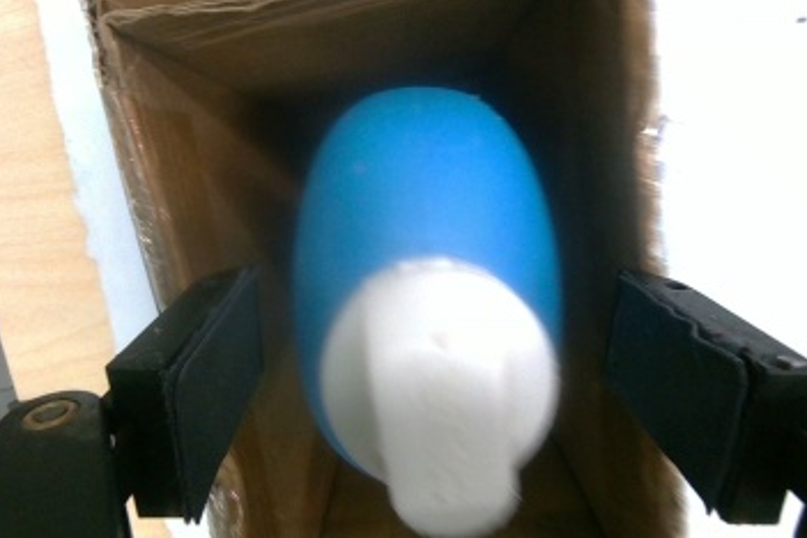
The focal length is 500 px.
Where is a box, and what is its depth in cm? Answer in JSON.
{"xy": [233, 65], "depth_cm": 12.1}
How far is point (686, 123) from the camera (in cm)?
24.0
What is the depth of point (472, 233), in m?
0.082
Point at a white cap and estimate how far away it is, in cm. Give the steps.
Location: (440, 378)
Edge pixels: (391, 495), (484, 275)
Size in pixels = √((484 - 391)² + (495 - 275)²) = 239 px
Real size ≈ 3.0 cm
Depth = focal length × real size / size in pixels = 500 × 3.0 / 239 = 6.3 cm
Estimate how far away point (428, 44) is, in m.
0.139
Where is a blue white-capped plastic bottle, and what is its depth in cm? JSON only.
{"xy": [426, 272], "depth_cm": 6.9}
